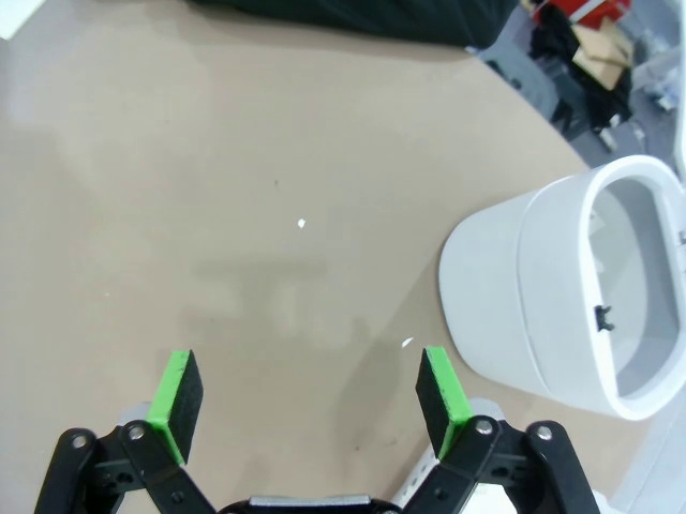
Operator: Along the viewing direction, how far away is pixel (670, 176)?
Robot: roughly 16.5 cm
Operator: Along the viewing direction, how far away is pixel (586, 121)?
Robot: roughly 101.6 cm
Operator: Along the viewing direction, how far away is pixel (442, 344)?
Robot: roughly 26.6 cm
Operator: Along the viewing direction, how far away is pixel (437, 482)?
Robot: roughly 7.7 cm
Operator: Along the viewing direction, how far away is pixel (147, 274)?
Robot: roughly 22.6 cm
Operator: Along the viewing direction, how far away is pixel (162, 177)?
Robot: roughly 23.2 cm
